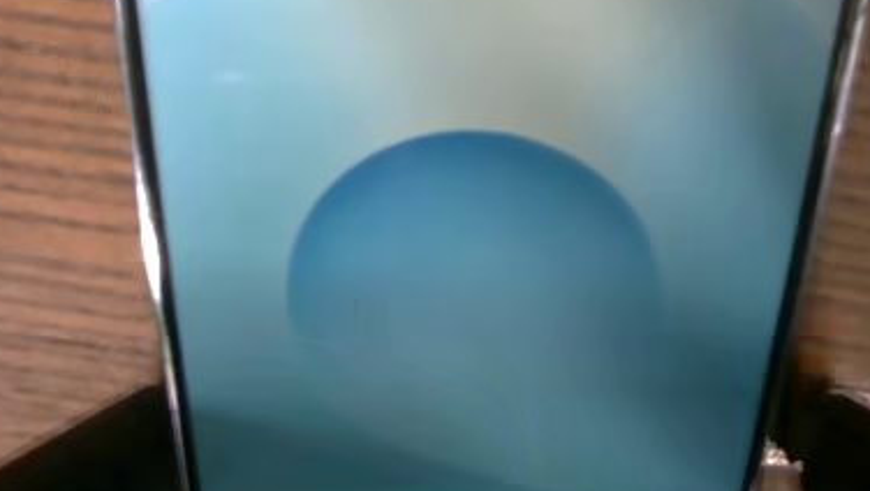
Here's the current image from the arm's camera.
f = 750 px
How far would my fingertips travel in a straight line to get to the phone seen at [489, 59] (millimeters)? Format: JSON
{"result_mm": 50}
